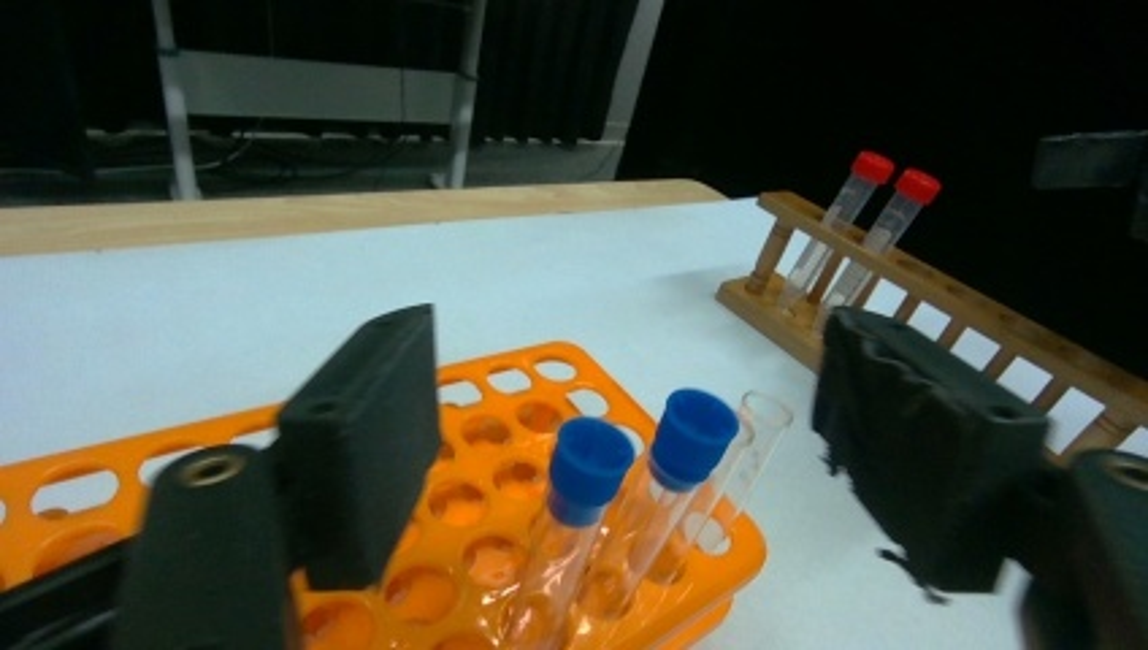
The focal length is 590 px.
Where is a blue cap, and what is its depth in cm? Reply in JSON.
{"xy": [591, 459], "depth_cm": 11.6}
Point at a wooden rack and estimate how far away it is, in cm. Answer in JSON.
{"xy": [1078, 372], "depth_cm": 27.8}
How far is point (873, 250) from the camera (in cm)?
35.1
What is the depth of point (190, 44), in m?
1.56
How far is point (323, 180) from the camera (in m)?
1.82
